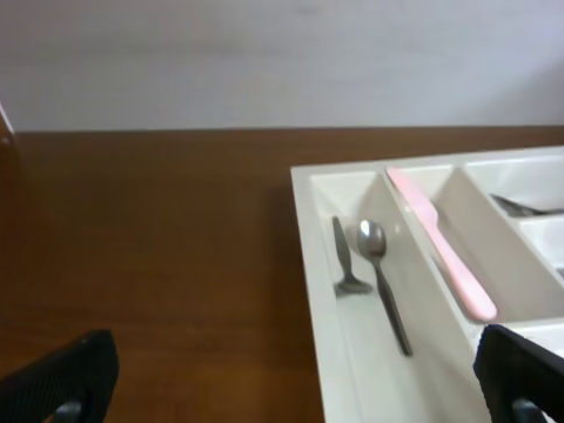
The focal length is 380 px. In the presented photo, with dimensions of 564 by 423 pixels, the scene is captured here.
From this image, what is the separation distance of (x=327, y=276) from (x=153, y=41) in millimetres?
466

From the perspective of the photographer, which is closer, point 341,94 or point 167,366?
point 167,366

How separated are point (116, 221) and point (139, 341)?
0.180 m

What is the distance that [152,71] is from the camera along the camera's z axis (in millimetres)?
591

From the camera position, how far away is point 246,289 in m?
0.336

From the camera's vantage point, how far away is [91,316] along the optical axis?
1.067 feet

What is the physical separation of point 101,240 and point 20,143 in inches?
14.08

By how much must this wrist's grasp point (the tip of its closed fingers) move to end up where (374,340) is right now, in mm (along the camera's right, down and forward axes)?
(66, 63, 189)

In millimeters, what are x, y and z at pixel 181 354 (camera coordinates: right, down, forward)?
(-75, 106, 287)

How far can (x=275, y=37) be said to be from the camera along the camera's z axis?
54.1cm

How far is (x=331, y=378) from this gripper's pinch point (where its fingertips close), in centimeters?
13.9

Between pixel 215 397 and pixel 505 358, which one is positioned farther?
pixel 215 397

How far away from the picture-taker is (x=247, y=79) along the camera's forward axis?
22.80 inches

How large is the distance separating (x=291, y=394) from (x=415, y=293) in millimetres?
123

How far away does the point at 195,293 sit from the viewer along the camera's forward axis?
0.337 meters

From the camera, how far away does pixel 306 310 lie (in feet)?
1.019

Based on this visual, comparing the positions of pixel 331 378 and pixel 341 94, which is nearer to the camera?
pixel 331 378

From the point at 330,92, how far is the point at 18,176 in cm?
46.1

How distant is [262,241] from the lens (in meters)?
0.388

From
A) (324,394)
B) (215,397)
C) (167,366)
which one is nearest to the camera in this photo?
(324,394)

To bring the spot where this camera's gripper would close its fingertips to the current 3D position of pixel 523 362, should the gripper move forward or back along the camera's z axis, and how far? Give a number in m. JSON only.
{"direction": "back", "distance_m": 0.021}

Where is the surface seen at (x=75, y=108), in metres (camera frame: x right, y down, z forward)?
(-0.339, -0.169, 0.642)

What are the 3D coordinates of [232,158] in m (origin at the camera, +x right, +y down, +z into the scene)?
(-0.070, -0.076, 0.547)

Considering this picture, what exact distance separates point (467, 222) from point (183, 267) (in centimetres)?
27.5

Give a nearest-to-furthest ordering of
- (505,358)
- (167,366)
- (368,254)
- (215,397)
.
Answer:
1. (505,358)
2. (215,397)
3. (167,366)
4. (368,254)

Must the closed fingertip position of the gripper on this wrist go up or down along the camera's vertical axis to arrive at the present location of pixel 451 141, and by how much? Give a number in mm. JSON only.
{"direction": "up", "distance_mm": 135}

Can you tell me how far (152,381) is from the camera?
0.271m
